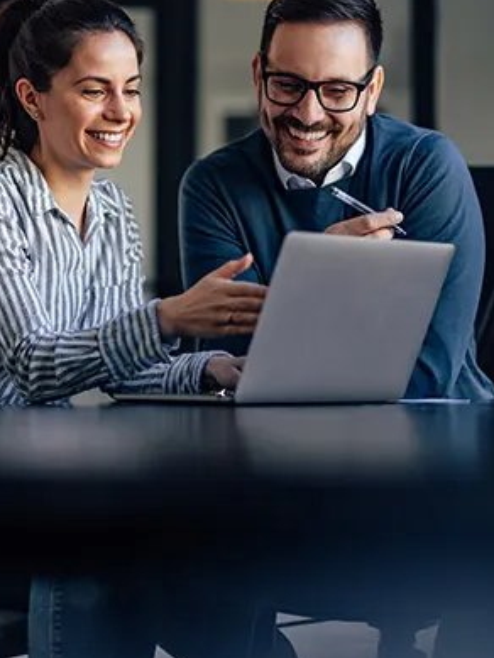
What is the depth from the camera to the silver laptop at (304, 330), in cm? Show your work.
Opposite edges: (114, 399), (454, 247)
Physical span across the line of sight ≈ 39.8 cm
Span in pixels = sqrt((454 - 114)^2 + (399 - 247)^2) = 372 px
Focal length ≈ 1530 px
Depth = focal length * physical span / span in pixels = 1530 * 39.8 / 372 = 163.7 cm
